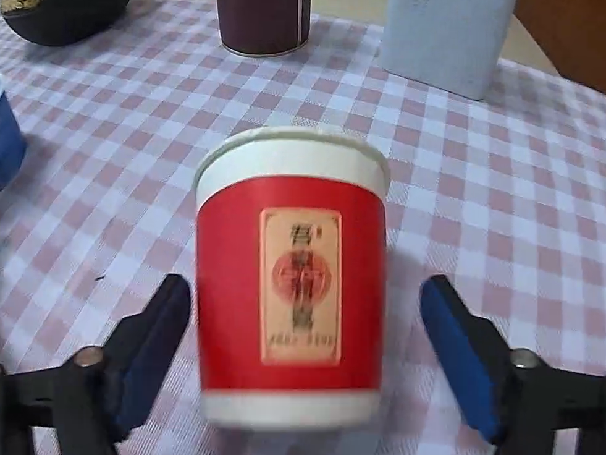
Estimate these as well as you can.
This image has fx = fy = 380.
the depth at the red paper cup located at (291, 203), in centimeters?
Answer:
About 10.0 cm.
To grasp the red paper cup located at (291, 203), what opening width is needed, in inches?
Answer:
It measures about 2.1 in.
